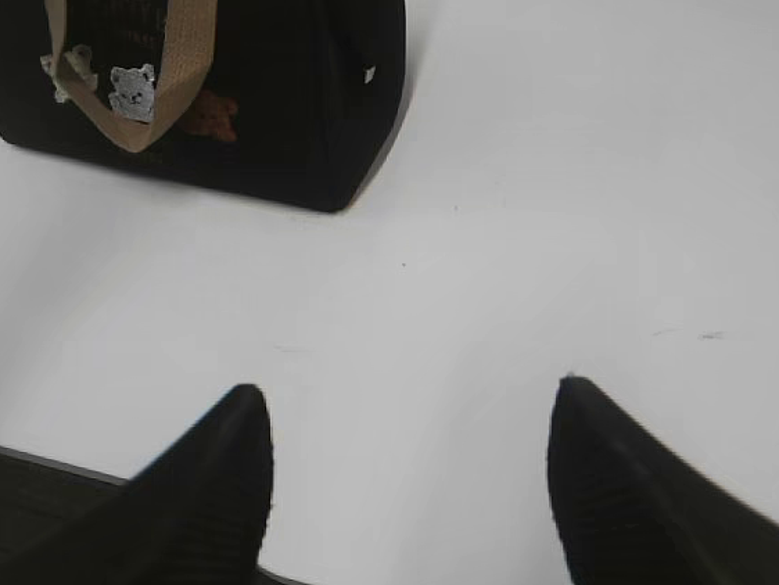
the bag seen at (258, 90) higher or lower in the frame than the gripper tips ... higher
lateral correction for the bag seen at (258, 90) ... left by 0.083m
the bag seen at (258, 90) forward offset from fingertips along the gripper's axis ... 0.307m
